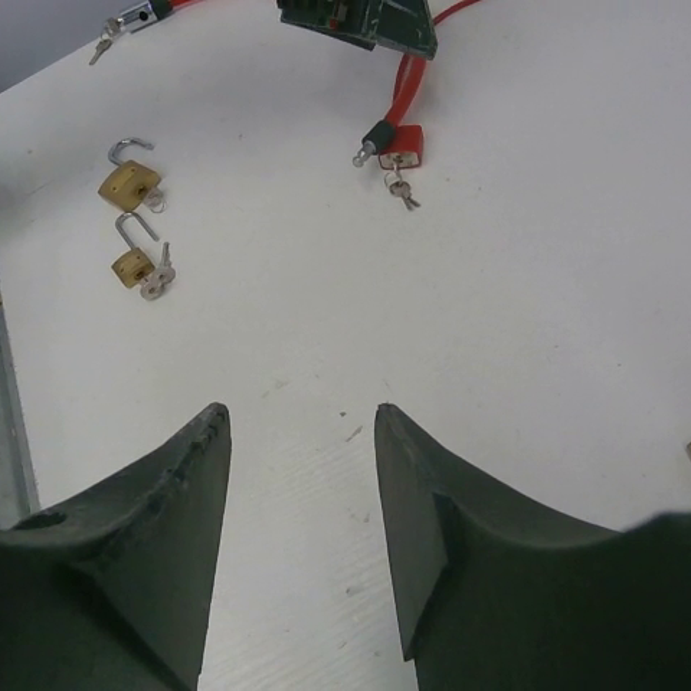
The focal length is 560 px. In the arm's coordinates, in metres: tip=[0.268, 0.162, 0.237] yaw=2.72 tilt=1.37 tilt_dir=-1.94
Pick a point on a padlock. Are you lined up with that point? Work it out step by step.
Padlock: pixel (131, 186)
Spot straight below the gripper: (399, 541)
Gap right in the image ≈ -0.221 m
Gap up in the image ≈ 0.323 m
Image right, in the arm's axes = (cos(yaw), sin(yaw)) = (cos(2.72), sin(2.72)) = (-0.912, 0.409)
Image up, in the arm's axes = (-sin(yaw), cos(yaw)) = (-0.409, -0.912)
Move = gap right · image right + gap up · image up = -0.221 · (-0.912, 0.409) + 0.323 · (-0.409, -0.912) = (0.069, -0.385) m
New position = tip + move = (0.268, 0.162) + (0.069, -0.385) = (0.337, -0.223) m
Length of the move = √(0.069² + (-0.385)²) = 0.391 m
Lined up (within 0.02 m)? 0.391 ≥ 0.02, so no
